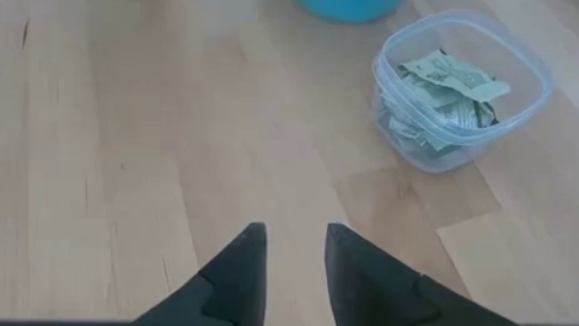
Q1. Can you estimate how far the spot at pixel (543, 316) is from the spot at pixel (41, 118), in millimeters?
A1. ~333 millimeters

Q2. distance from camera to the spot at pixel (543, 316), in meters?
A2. ~0.218 meters

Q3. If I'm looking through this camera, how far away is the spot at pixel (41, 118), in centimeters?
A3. ~26.7 centimeters

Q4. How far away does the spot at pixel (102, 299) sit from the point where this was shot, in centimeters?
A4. ~20.5 centimeters

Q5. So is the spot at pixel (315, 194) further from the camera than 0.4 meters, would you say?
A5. No

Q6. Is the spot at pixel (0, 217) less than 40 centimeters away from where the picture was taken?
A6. Yes

